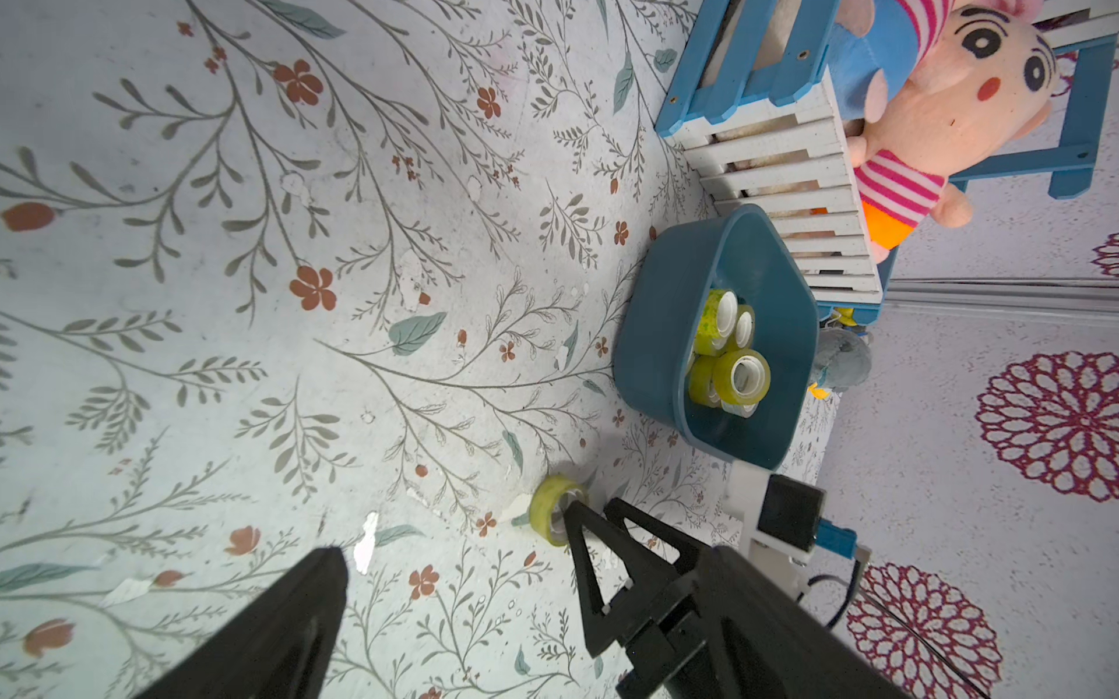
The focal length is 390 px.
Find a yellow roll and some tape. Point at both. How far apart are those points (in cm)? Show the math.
Yellow roll: pixel (701, 387), depth ≈ 38.0 cm
Tape: pixel (557, 491), depth ≈ 27.5 cm
Gap across the image ≈ 15.8 cm
Depth gap = 38.0 - 27.5 = 10.5 cm
Total distance = sqrt(gap across the image^2 + depth gap^2) = sqrt(15.8^2 + 10.5^2) = 19.0 cm
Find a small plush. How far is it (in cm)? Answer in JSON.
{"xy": [973, 98], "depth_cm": 29.4}
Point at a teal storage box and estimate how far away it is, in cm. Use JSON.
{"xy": [717, 253], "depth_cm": 25.1}
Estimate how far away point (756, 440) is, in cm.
41.8
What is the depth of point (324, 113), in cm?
16.2
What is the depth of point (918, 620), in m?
0.643
